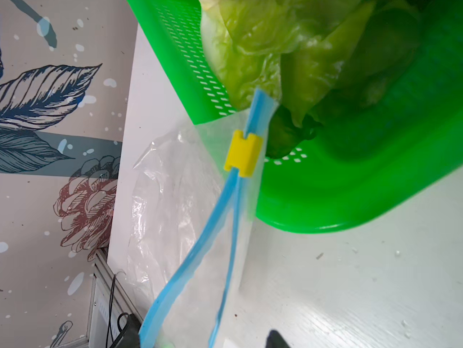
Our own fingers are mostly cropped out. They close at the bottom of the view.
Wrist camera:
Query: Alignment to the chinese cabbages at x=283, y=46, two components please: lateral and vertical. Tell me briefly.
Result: Translate 4.4 centimeters to the right and 10.0 centimeters up.
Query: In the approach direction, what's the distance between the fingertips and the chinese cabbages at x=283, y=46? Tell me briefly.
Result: The chinese cabbages at x=283, y=46 are 9.2 centimeters ahead.
